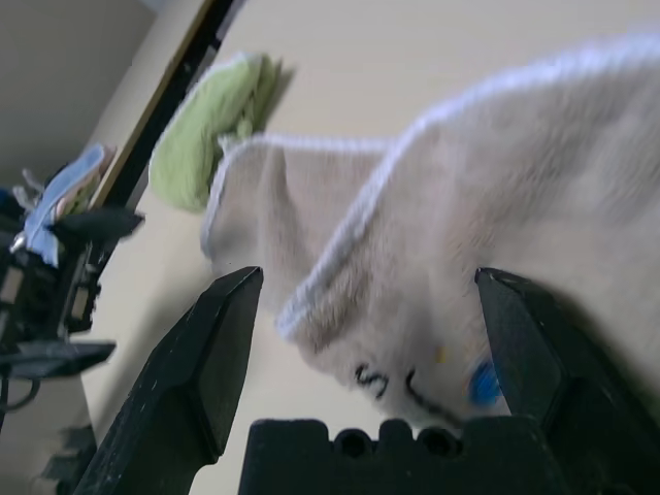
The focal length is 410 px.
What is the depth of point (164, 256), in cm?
44.2
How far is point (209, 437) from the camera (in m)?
0.09
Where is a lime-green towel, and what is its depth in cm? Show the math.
Pixel: (225, 105)
Endpoints: (163, 200), (261, 53)
Size in pixels = sqrt((261 - 163)**2 + (200 - 53)**2) = 177 px
Physical size ~ 17.3 cm
Distance from the camera = focal length * physical size / size in pixels = 410 * 17.3 / 177 = 40.1 cm
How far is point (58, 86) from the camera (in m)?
1.81
